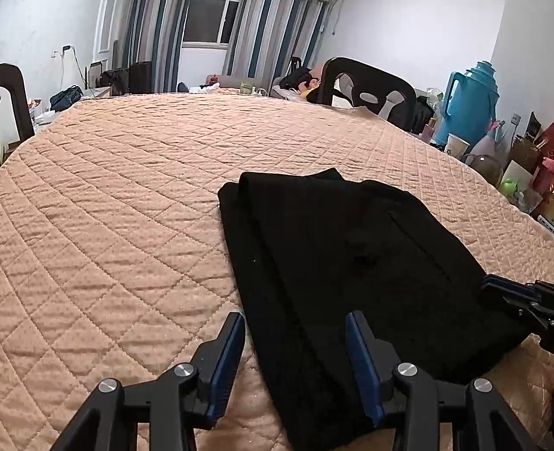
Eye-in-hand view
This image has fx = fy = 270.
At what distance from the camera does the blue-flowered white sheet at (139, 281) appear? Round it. Not in the image
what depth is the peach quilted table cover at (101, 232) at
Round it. ~17 cm
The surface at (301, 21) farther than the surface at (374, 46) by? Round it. ~75 cm
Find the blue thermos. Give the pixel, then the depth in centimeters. (468, 101), 60 cm
